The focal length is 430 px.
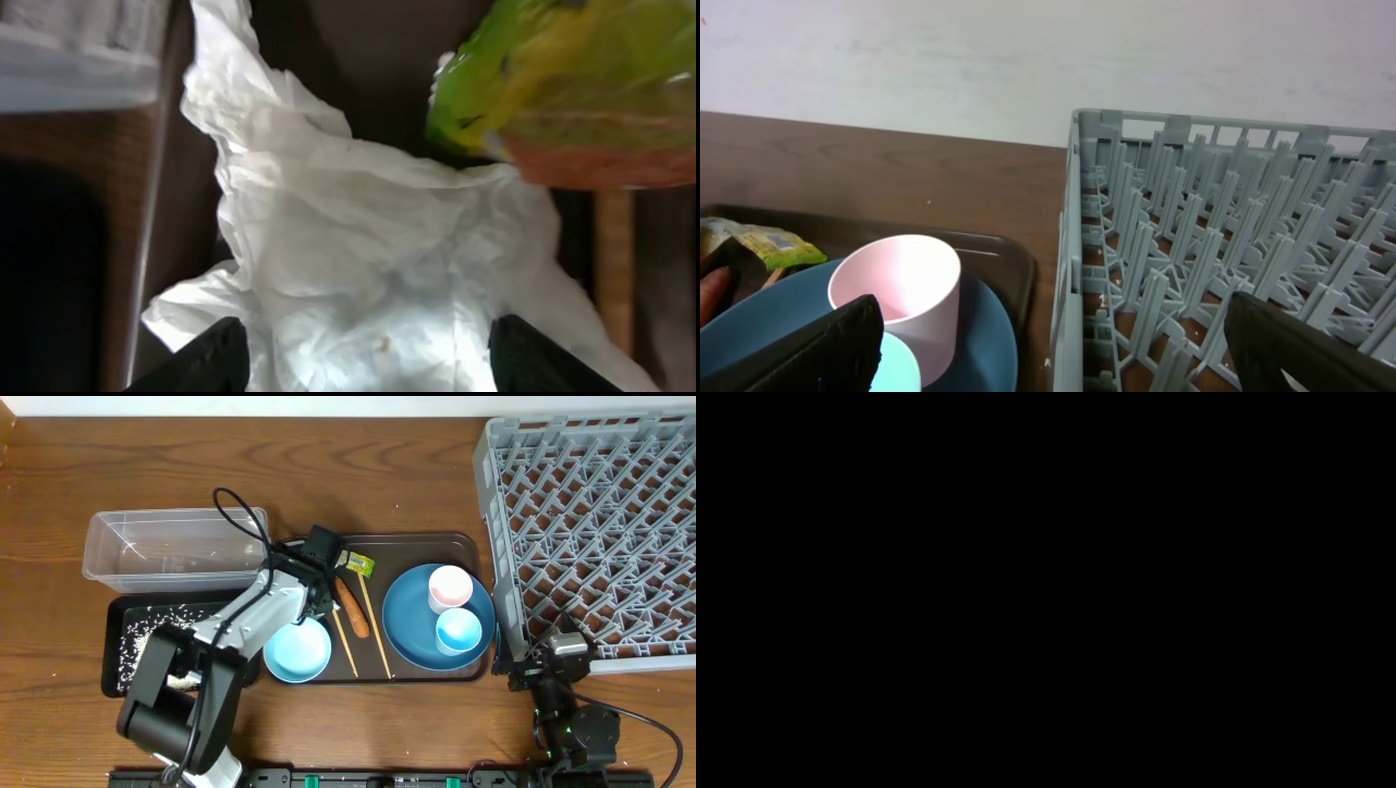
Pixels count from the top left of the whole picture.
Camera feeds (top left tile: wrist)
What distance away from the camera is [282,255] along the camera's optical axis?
3.76 inches

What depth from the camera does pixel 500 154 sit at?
3.42 inches

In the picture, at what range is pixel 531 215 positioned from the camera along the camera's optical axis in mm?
94

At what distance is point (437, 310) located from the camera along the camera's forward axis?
0.095 m

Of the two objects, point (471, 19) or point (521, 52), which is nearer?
point (521, 52)

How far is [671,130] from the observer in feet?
0.221

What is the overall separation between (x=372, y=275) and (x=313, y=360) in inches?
0.91

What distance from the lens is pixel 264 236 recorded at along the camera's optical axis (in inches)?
3.80

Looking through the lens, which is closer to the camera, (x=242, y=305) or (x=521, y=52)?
(x=521, y=52)

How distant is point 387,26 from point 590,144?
2.08 inches

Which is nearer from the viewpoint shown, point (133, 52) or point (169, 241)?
point (133, 52)

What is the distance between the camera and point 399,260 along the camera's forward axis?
94 millimetres

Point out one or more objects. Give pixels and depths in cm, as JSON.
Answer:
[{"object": "crumpled white napkin", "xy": [362, 254], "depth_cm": 9.4}, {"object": "yellow-green wrapper", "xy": [610, 70], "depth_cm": 6.6}]

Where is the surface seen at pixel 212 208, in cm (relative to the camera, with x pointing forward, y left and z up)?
(11.3, 3.5, -0.3)

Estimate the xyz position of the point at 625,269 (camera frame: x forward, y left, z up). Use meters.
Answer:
(0.097, -0.066, -0.017)

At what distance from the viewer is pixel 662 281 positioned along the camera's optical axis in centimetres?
10.0

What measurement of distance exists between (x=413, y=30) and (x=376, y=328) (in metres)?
0.069

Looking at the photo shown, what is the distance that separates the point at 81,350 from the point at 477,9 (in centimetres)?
13.9
